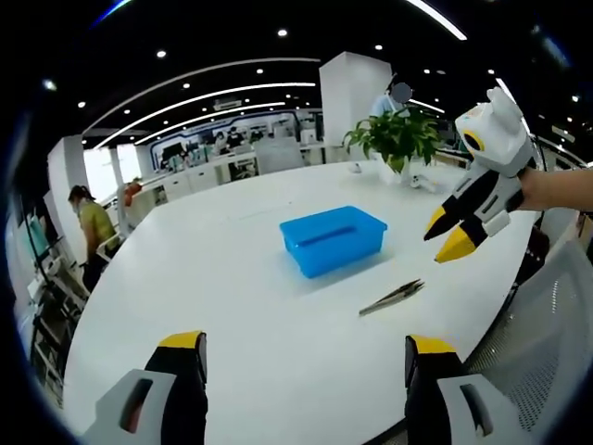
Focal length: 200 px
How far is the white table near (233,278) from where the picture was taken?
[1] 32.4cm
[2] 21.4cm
1
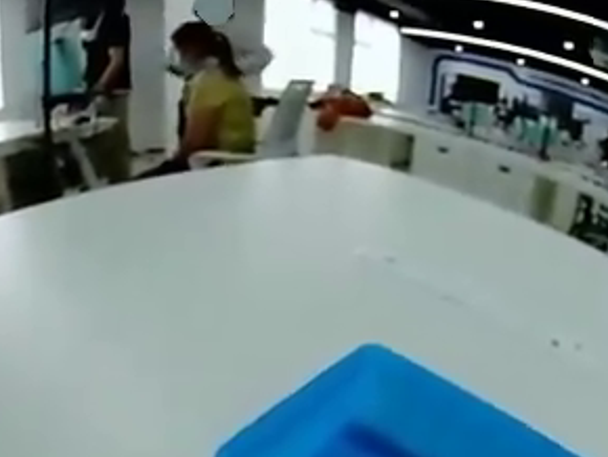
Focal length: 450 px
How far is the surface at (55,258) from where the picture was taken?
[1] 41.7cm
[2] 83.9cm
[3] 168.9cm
1
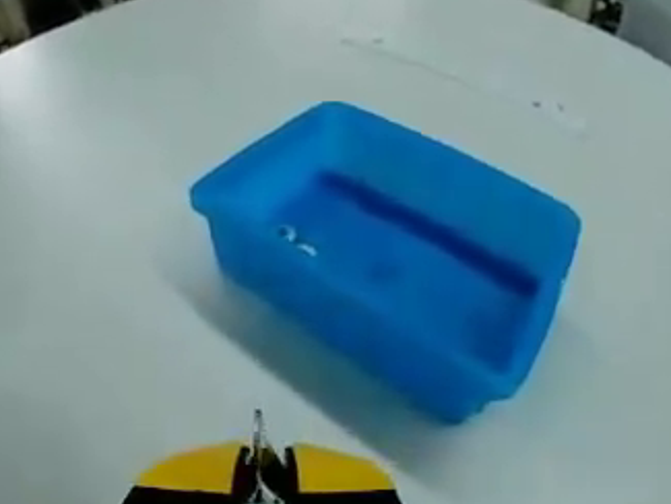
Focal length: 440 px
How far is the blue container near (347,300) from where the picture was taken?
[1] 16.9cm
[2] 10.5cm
1
